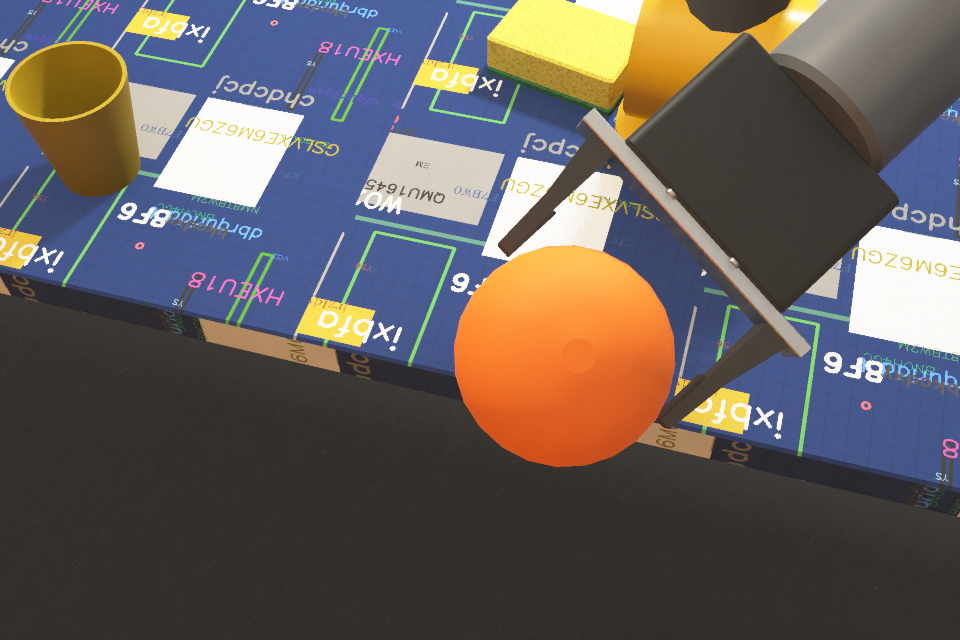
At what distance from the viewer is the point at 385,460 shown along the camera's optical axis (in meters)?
1.50

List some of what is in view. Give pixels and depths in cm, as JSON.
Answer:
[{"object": "sponge", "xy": [563, 52], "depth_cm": 84.7}]

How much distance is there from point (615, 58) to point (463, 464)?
2.503ft

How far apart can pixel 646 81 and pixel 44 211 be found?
0.42m

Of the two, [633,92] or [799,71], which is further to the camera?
[633,92]

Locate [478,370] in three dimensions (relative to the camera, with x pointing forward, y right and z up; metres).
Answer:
(0.397, -0.001, -0.017)

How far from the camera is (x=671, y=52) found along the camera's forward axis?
2.356ft

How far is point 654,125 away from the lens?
419 mm

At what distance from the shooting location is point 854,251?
77.5 centimetres

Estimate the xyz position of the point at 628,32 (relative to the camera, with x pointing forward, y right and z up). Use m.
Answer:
(0.859, 0.110, 0.213)

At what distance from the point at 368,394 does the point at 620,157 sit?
1169mm

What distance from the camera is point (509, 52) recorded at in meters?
0.86

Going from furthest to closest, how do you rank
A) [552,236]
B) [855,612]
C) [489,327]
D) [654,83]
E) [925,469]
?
1. [855,612]
2. [552,236]
3. [654,83]
4. [925,469]
5. [489,327]

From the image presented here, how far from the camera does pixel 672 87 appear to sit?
28.66 inches

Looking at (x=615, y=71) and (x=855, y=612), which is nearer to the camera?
(x=615, y=71)

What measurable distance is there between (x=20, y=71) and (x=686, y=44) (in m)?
0.44

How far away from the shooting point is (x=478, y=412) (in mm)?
406

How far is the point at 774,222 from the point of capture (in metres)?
0.42
